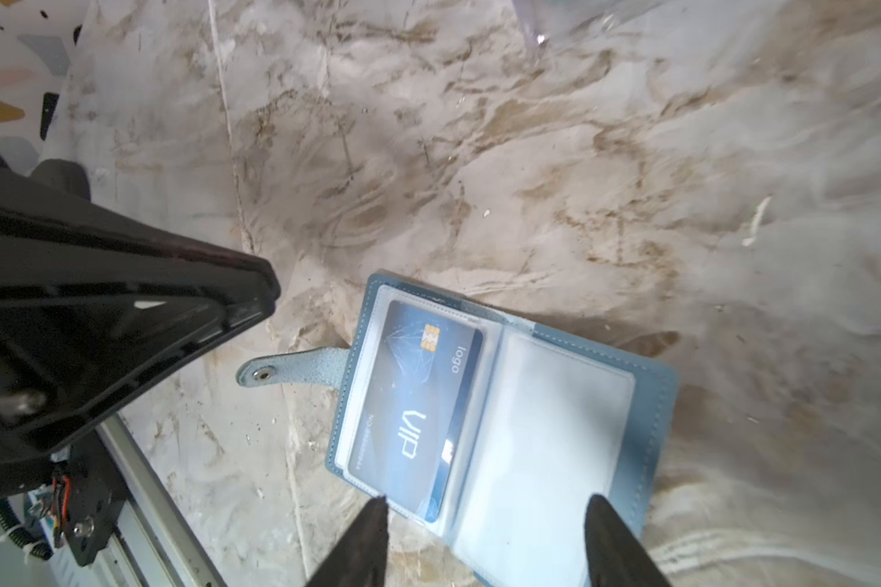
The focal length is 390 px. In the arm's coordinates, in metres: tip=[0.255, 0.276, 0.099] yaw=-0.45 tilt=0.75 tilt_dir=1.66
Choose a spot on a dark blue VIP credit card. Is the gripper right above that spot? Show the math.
Dark blue VIP credit card: at (427, 354)
Going straight down, the gripper lands at: (552, 459)
Offset right in the picture ≈ -0.060 m
Offset up in the picture ≈ 0.039 m
Picture right, in the arm's axes = (cos(yaw), sin(yaw)) = (cos(-0.45), sin(-0.45)) = (0.900, -0.435)
Picture up, in the arm's axes = (-sin(yaw), cos(yaw)) = (0.435, 0.900)
Move = offset right × picture right + offset up × picture up = -0.060 × (0.900, -0.435) + 0.039 × (0.435, 0.900) = (-0.037, 0.061) m
Target = tip + move = (0.255, 0.276) + (-0.037, 0.061) = (0.218, 0.337) m
Length of the move = √((-0.037)² + 0.061²) = 0.071 m
Lined up (within 0.02 m)? 0.071 ≥ 0.02, so no
